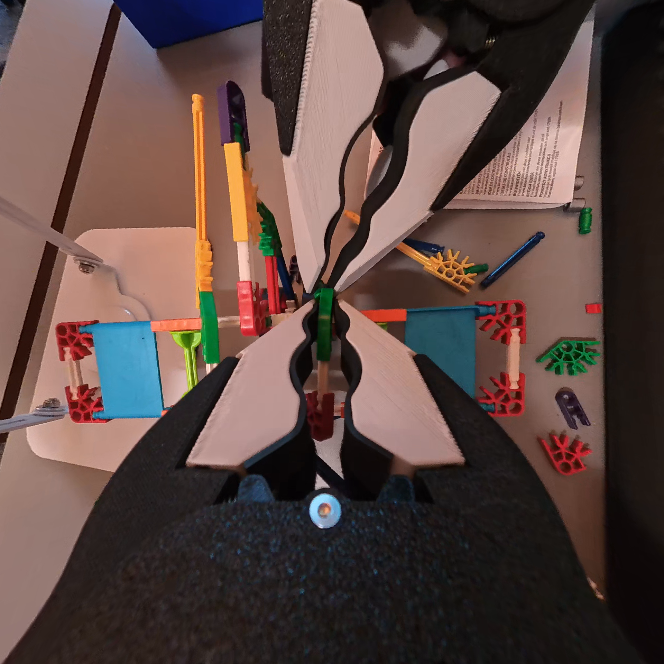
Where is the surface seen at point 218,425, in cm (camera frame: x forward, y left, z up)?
(7.2, 2.9, -2.4)

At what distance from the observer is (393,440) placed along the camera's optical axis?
6.8 centimetres

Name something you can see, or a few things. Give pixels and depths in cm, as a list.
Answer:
- red connector (565, 454): 18.1 cm
- blue bin (201, 18): 29.0 cm
- flat green connector (324, 325): 12.8 cm
- yellow connector (451, 269): 20.8 cm
- paper leaflet (521, 162): 20.2 cm
- dark blue rod (510, 260): 20.1 cm

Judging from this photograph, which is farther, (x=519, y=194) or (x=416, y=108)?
(x=519, y=194)

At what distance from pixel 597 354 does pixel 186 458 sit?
23.9 centimetres

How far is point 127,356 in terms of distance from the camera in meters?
0.16

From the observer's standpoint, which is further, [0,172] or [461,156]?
[0,172]

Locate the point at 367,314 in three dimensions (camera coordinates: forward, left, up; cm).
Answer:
(14.8, -1.9, 0.9)

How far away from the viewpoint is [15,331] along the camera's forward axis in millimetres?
294

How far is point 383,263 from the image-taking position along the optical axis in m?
0.23

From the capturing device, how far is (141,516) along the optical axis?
0.05m

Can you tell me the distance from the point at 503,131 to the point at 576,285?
15.3 cm

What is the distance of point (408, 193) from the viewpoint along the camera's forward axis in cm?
11.0

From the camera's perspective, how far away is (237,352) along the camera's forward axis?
241 mm

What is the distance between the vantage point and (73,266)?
28.7 cm

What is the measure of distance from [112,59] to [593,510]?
0.63m

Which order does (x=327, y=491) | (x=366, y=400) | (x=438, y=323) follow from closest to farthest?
(x=366, y=400)
(x=438, y=323)
(x=327, y=491)

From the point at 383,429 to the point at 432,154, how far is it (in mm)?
98
